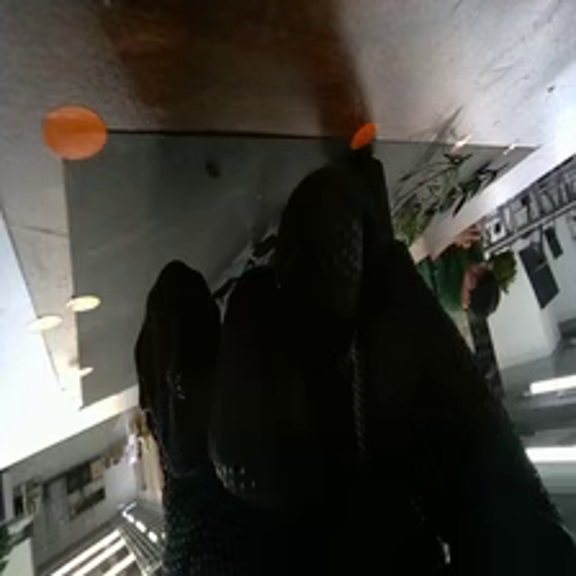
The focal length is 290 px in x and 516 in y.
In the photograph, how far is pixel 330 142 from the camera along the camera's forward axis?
5.03 inches

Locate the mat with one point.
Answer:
[142,194]
